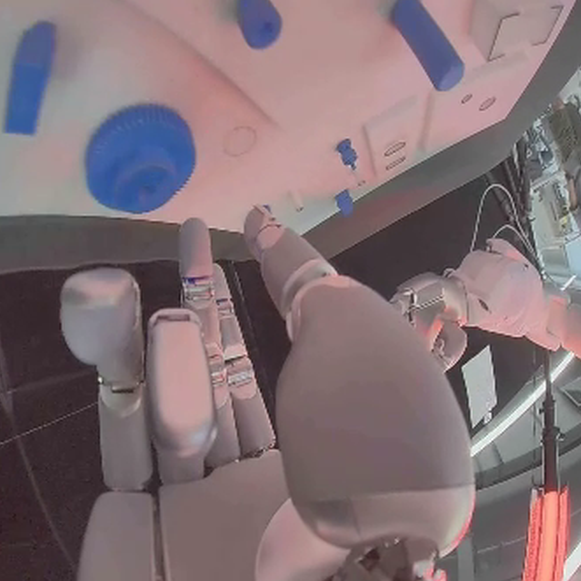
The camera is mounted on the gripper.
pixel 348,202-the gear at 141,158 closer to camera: The gear at 141,158.
